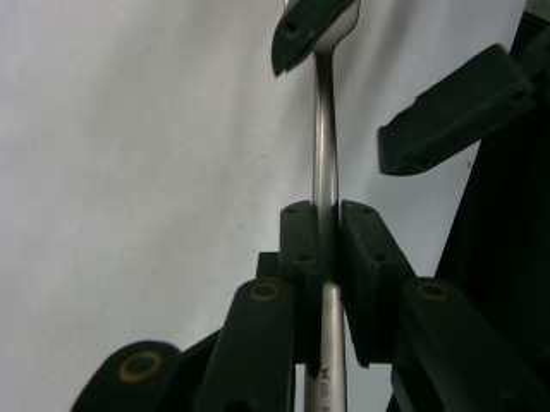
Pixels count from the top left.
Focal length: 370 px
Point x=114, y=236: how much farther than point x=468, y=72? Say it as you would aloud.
five centimetres
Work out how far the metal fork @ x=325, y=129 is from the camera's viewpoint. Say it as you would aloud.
nine centimetres
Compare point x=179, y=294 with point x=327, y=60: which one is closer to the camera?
point x=327, y=60
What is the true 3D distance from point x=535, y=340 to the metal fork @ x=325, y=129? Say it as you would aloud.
nineteen centimetres
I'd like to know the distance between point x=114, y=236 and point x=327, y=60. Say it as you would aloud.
eleven centimetres
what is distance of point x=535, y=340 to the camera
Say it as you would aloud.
twenty centimetres
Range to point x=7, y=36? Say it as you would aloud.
fifteen centimetres
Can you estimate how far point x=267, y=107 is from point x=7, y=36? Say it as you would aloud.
ten centimetres
